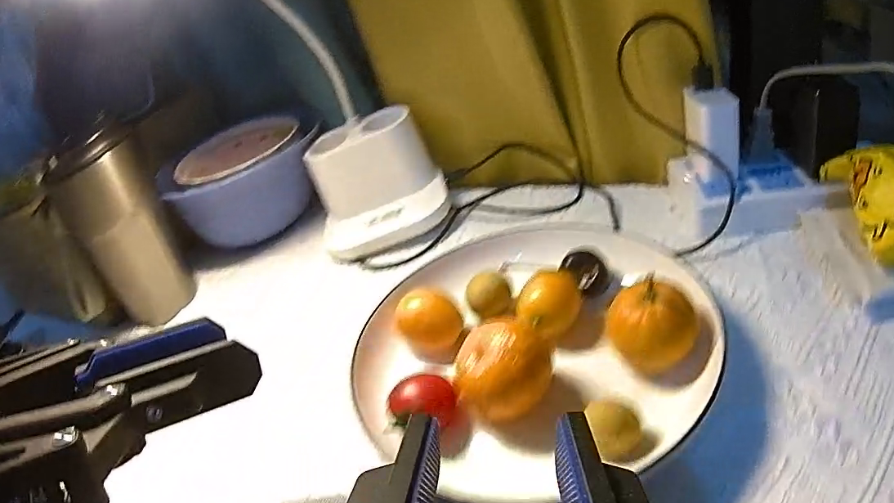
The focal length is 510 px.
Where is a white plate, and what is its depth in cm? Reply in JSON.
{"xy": [492, 466], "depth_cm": 20.8}
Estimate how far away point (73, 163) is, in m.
0.246
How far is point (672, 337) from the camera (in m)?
0.209
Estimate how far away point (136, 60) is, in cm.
36.5
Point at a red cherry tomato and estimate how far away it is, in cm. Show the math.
Pixel: (423, 392)
Edges: (387, 398), (456, 401)
Size in the image = √((456 - 387)² + (401 - 398)²) = 69 px
Physical size ≈ 3.1 cm
Depth = focal length × physical size / size in the image = 510 × 3.1 / 69 = 22.9 cm
